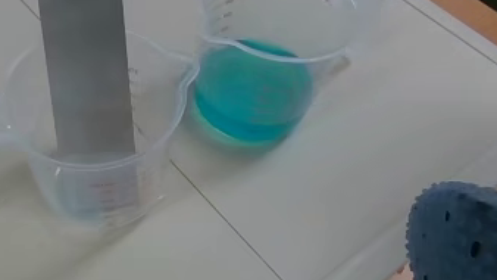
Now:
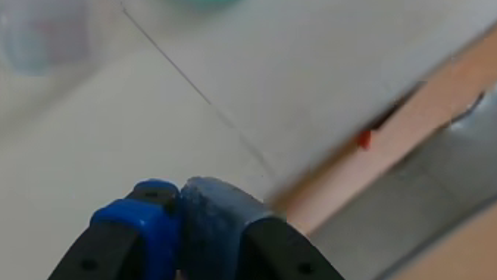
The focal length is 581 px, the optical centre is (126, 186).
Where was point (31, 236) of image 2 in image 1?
out of view
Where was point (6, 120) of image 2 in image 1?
[62, 267]
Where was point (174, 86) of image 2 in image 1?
[219, 232]
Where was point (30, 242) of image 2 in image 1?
out of view
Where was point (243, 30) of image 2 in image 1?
[281, 177]
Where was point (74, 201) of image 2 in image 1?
out of view
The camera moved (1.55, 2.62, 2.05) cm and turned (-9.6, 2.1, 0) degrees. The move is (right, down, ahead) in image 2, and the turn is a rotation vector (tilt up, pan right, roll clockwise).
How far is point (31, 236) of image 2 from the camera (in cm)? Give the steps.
Same point in image 1: out of view, so can't triangulate
Depth ≈ 28.4 cm
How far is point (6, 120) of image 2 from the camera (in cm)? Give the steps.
Same point in image 1: (62, 267)
Lens distortion: small
Without the rotation = (62, 267) rotated by (9.6, -2.1, 0) degrees = (41, 169)
Shift in y = 169 − 120 = 49 px
Pixels from centre = 169 − 186 = -17 px
Depth = (focal length × move down − pixels from centre × move ahead) ÷ shift = (581 × 2.62 − (-17) × 2.05) ÷ 49 = (1522.22 − (-34.85)) ÷ 49 = 1557.07 ÷ 49 = 31.8 cm
